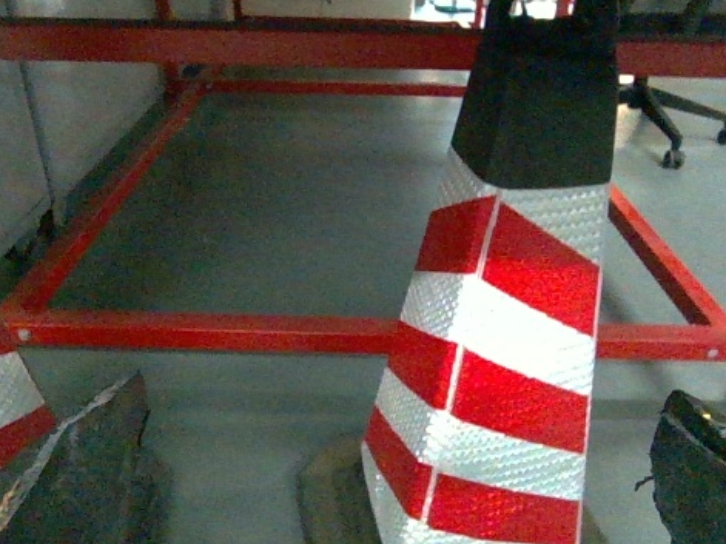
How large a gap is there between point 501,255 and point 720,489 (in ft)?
1.343

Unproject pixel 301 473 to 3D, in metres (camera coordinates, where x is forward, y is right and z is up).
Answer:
(0.831, -0.083, -0.271)

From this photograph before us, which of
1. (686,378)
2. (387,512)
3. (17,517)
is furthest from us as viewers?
(686,378)

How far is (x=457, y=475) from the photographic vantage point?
0.574 metres

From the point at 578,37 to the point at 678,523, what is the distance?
16.76 inches

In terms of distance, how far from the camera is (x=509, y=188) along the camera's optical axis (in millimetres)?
469

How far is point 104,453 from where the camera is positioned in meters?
0.085

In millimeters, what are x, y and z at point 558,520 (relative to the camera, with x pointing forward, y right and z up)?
(628, 196, -250)

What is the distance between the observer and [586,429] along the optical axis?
591 millimetres

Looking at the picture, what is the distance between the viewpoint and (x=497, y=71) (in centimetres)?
46.2

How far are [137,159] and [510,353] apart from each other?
1154 millimetres

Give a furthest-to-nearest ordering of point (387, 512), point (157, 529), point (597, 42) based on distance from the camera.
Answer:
1. point (157, 529)
2. point (387, 512)
3. point (597, 42)

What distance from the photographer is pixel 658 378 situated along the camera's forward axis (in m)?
1.069

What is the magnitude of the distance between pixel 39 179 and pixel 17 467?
133.8cm

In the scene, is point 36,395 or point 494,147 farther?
point 36,395

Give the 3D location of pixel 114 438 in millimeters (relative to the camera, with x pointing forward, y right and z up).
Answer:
(89, -36, -24)

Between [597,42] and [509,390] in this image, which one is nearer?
[597,42]

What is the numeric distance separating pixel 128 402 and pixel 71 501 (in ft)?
0.068

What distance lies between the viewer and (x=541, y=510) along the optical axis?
61.7 cm

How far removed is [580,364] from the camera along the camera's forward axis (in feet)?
1.810

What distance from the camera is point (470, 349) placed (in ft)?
1.701

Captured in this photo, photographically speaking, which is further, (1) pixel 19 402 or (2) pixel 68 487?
(1) pixel 19 402
